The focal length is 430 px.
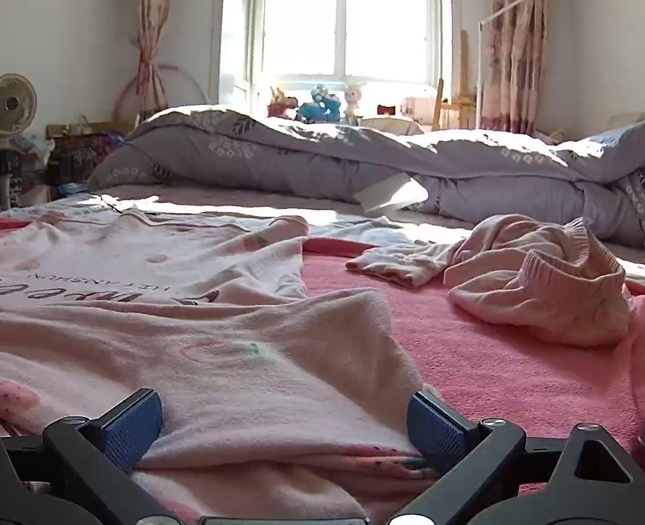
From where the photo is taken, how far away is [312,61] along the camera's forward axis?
3.108 m

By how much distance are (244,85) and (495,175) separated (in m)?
2.626

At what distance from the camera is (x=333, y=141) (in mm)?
1060

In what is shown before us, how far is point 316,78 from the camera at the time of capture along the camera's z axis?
3.107m

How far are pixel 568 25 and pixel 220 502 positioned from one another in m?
2.875

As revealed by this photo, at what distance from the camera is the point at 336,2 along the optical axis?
292.9cm

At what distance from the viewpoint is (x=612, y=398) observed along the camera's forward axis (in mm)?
184

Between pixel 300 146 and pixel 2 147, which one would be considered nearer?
pixel 300 146

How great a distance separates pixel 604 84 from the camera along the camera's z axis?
5.820 feet

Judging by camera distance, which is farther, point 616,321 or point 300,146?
point 300,146

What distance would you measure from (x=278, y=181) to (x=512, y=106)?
160.4 cm

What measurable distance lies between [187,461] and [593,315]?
0.943ft

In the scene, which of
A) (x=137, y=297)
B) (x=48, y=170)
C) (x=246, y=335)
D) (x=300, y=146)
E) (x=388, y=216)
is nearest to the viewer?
(x=246, y=335)

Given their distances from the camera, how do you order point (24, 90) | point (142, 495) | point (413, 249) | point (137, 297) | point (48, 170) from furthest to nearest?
point (48, 170)
point (24, 90)
point (413, 249)
point (137, 297)
point (142, 495)

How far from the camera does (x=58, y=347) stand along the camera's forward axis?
0.575 feet

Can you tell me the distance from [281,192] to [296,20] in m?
2.616

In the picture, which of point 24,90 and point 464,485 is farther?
point 24,90

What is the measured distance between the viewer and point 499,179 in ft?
3.122

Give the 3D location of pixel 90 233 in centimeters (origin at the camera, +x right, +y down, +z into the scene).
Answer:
(-27.6, -3.9, 46.9)

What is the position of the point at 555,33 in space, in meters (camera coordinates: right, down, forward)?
(1.402, -1.373, 2.054)

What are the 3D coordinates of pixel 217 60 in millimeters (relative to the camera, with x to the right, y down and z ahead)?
(-634, -1284, 2472)

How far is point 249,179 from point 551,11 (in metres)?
2.269

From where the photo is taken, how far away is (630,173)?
88.2 centimetres
